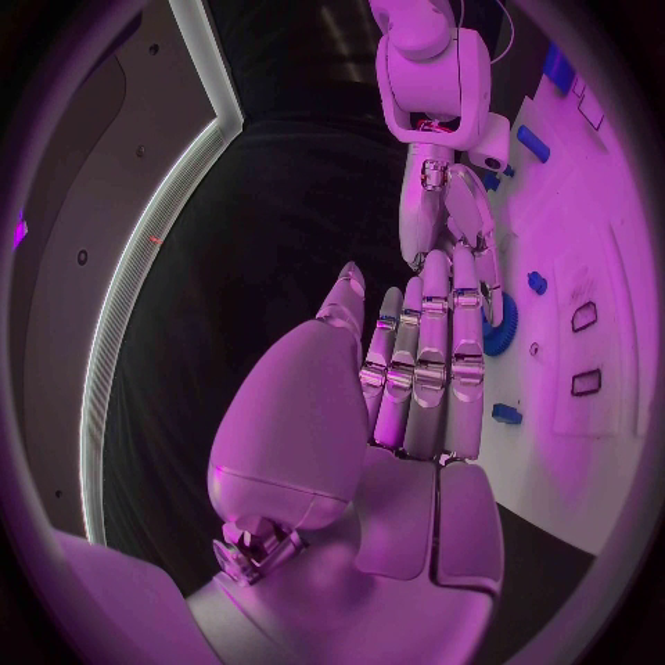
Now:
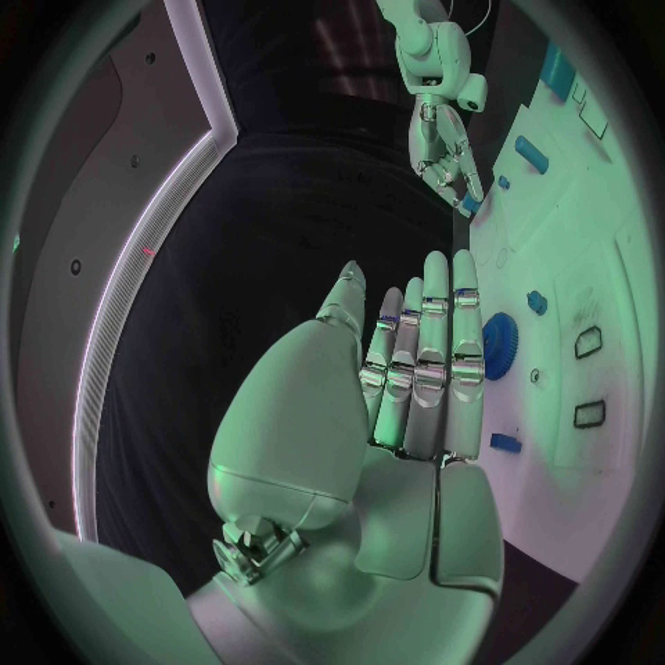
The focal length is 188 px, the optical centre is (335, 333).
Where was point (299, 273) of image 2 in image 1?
[306, 258]
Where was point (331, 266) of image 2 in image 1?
[336, 254]
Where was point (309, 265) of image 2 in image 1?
[316, 250]
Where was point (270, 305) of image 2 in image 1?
[277, 290]
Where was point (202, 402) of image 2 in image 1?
[210, 386]
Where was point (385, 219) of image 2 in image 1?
[391, 206]
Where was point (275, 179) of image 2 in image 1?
[280, 166]
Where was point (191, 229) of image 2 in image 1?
[197, 217]
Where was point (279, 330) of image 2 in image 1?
[286, 314]
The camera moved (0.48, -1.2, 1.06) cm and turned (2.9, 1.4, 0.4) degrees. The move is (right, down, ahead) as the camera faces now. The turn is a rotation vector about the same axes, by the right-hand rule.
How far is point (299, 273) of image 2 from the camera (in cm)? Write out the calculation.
Match in image 1: (306, 258)
Lens distortion: too large to triangulate
Depth by eye: about 69.0 cm
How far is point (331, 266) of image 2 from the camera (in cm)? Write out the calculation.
Match in image 1: (336, 254)
Lens distortion: too large to triangulate
Depth by eye: about 69.0 cm
